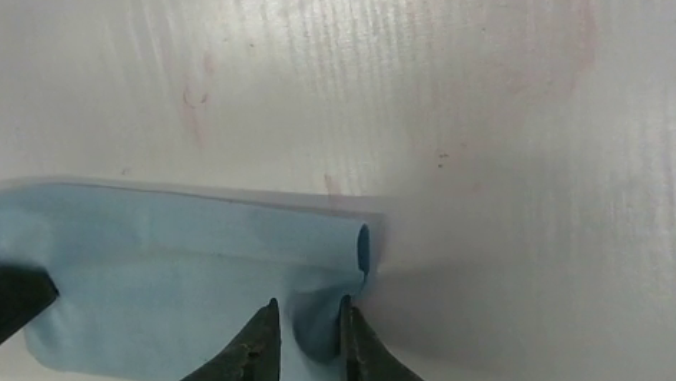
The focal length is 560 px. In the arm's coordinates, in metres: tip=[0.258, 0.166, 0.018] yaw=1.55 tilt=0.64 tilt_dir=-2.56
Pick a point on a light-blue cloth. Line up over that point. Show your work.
Light-blue cloth: at (159, 274)
Going straight down, the gripper lands at: (315, 313)
Error right in the image ≈ -0.051 m
Error up in the image ≈ 0.004 m
Image right, in the arm's axes = (cos(yaw), sin(yaw)) = (cos(1.55), sin(1.55)) = (0.021, 1.000)
Image up, in the arm's axes = (-sin(yaw), cos(yaw)) = (-1.000, 0.021)
Move = error right × image right + error up × image up = -0.051 × (0.021, 1.000) + 0.004 × (-1.000, 0.021) = (-0.005, -0.051) m
New position = tip + move = (0.258, 0.166) + (-0.005, -0.051) = (0.253, 0.115) m
Distance to move = √((-0.005)² + (-0.051)²) = 0.051 m
Lined up already (within 0.02 m)? 0.051 ≥ 0.02, so no
